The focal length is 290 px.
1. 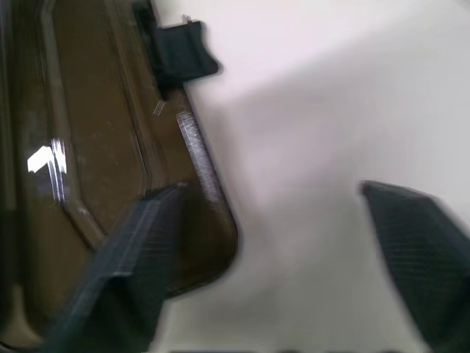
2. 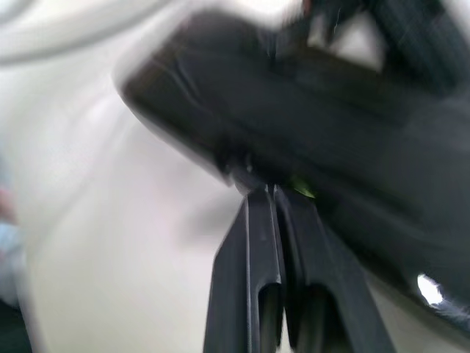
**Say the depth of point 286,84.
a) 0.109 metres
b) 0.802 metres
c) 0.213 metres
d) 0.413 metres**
a)

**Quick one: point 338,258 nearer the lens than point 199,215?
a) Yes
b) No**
a)

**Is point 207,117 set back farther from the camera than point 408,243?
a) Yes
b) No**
a)

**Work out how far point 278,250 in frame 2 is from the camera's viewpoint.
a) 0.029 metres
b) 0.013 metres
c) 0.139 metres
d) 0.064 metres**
d)

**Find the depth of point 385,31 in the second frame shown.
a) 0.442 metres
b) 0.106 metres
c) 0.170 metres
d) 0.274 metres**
b)

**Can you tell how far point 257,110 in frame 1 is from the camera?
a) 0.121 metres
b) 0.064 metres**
a)

